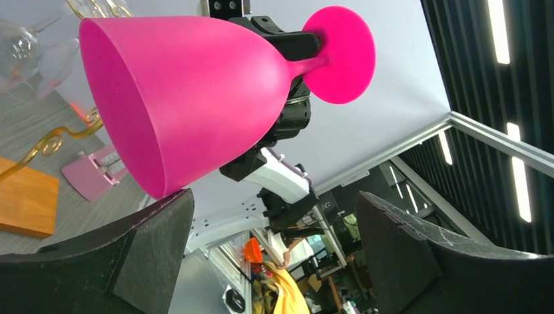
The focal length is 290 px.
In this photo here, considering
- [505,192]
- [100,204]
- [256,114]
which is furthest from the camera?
[505,192]

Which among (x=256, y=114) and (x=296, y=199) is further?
(x=296, y=199)

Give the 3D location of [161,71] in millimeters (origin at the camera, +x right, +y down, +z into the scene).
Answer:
(-43, -31, 106)

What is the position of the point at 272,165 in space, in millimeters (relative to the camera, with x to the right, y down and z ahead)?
(-7, 13, 483)

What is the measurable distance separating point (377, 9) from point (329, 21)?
64.7 cm

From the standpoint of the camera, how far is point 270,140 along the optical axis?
0.420m

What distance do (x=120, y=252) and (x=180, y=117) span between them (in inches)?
2.04

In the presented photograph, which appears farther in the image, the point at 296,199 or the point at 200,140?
the point at 296,199

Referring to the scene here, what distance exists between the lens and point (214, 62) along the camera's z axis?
0.401ft

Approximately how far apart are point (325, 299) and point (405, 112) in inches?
108.00

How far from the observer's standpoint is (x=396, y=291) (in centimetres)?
9.5

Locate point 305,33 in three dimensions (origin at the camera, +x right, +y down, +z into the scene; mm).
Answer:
(22, -98, 227)

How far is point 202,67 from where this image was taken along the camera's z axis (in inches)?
4.62

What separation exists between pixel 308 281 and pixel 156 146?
346.4 cm

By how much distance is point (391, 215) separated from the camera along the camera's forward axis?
10.2 centimetres

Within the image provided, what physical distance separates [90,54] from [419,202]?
454.8 centimetres

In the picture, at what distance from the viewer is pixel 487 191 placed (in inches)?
117.98

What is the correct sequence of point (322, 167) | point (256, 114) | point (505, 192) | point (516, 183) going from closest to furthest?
1. point (256, 114)
2. point (322, 167)
3. point (516, 183)
4. point (505, 192)

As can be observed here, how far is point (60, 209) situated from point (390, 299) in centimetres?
65.2

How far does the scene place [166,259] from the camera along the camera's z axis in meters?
0.111

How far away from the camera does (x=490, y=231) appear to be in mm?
3266

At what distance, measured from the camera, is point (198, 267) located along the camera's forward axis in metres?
0.883

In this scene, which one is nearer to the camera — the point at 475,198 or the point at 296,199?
the point at 296,199
